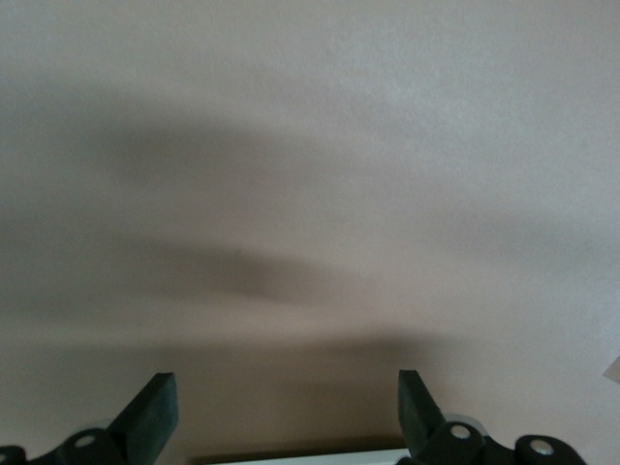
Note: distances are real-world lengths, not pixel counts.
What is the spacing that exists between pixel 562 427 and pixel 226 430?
0.933 feet

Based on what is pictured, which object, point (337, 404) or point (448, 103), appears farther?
point (337, 404)

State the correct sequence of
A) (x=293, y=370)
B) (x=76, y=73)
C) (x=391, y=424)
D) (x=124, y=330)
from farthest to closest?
(x=391, y=424), (x=293, y=370), (x=124, y=330), (x=76, y=73)

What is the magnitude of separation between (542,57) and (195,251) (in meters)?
0.25

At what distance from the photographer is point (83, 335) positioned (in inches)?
9.95

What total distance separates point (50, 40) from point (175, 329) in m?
0.18

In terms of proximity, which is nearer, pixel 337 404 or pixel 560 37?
pixel 560 37

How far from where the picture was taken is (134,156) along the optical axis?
22.1 cm

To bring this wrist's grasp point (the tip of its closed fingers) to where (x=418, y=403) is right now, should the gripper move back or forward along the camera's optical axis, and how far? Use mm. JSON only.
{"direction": "back", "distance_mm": 42}

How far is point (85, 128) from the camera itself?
213mm

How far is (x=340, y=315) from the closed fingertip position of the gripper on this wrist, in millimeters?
107

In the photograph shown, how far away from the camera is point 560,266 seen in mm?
271

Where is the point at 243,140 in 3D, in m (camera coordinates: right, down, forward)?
(-0.041, -0.057, 0.224)

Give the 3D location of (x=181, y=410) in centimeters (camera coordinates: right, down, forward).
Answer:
(-9.8, 13.0, 27.9)

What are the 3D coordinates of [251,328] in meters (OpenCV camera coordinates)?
(-0.043, 0.065, 0.263)

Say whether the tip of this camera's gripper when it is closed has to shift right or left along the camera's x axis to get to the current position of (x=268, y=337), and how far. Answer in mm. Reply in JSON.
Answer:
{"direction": "left", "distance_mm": 21}

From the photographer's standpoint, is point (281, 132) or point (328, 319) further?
point (328, 319)

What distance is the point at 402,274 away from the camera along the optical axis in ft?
0.86

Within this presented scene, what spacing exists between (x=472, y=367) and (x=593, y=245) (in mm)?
126

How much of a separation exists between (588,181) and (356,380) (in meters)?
0.21

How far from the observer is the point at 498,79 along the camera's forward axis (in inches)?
8.93

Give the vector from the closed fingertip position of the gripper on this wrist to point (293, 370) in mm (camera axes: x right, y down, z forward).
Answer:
(-4, 37, 113)

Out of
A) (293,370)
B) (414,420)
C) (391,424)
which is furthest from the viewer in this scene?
(391,424)

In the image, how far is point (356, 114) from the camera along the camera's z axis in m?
0.23

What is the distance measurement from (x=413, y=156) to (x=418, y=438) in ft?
0.55

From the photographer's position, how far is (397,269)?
0.852 feet

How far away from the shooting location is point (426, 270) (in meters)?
0.26
